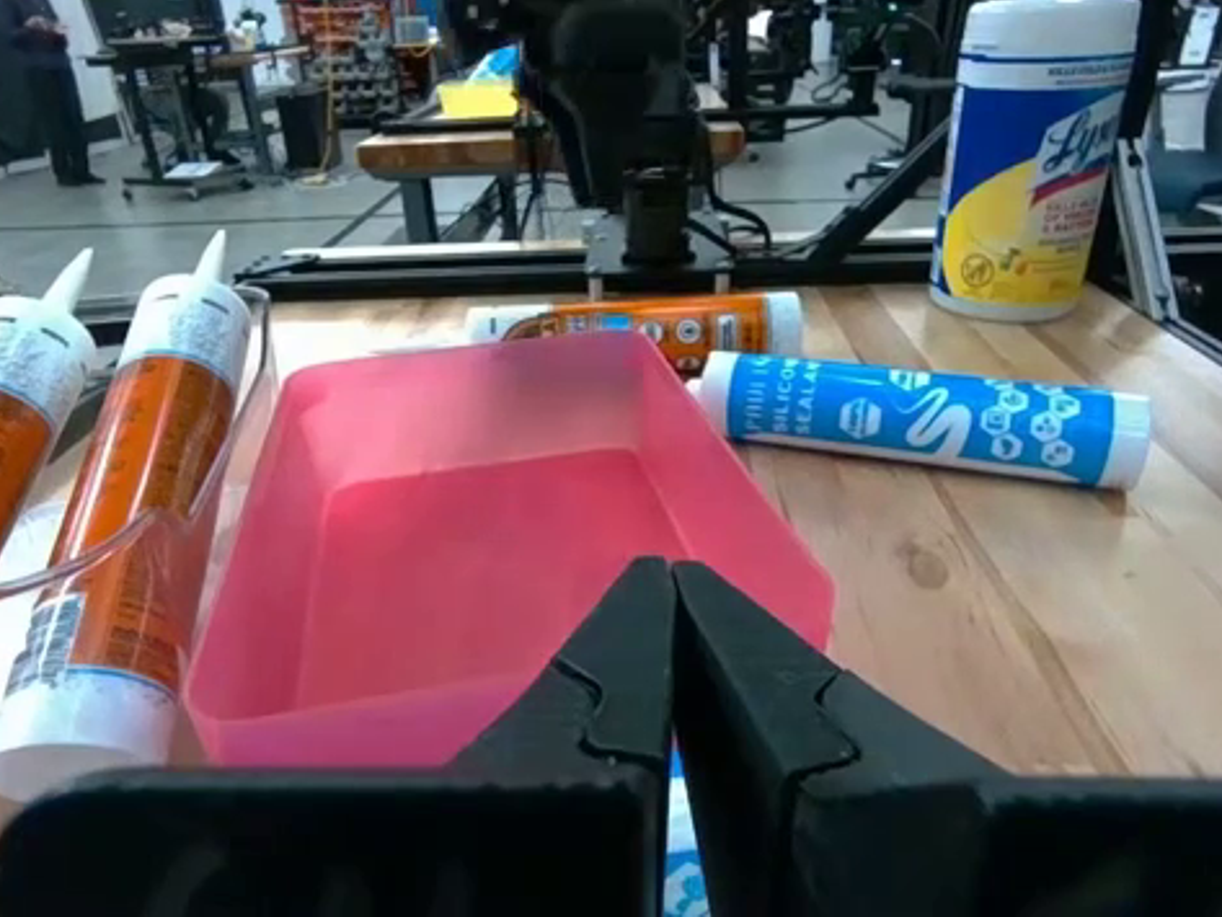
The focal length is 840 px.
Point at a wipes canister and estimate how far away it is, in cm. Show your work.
Position in the image: (1037, 145)
Edge pixels: (948, 139), (1108, 166)
Span in the image = √((1108 - 948)² + (166 - 139)²) = 162 px
Real span ≈ 11.0 cm
Distance = focal length × real span / span in the image = 840 × 11.0 / 162 = 57.0 cm
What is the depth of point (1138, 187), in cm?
62.6
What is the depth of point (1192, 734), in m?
0.285
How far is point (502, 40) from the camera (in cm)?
47.1
